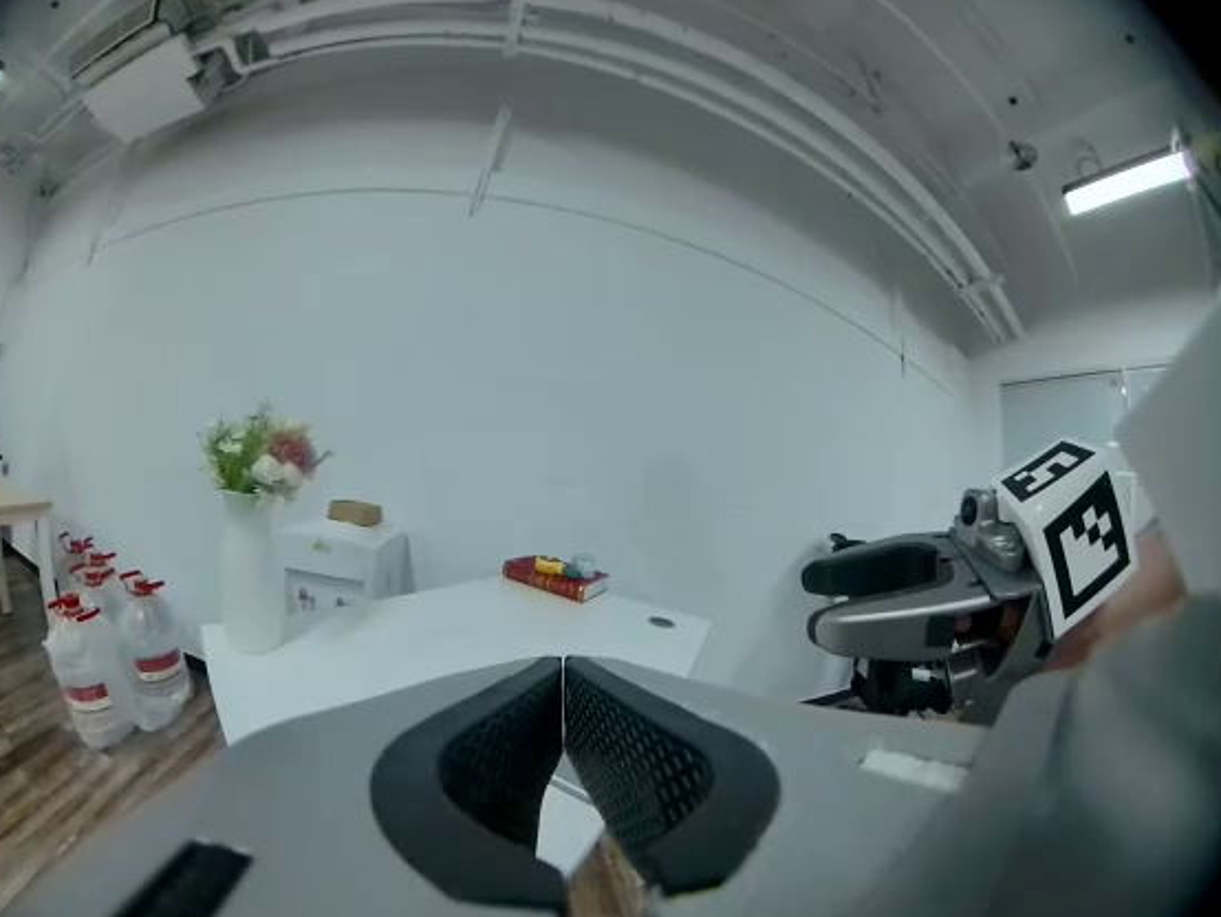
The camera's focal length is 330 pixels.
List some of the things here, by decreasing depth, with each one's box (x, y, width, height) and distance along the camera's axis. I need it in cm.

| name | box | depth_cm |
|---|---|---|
| red book | [503, 555, 105, 49] | 97.9 |
| brown box | [328, 500, 55, 27] | 90.8 |
| white cabinet | [278, 518, 132, 97] | 78.0 |

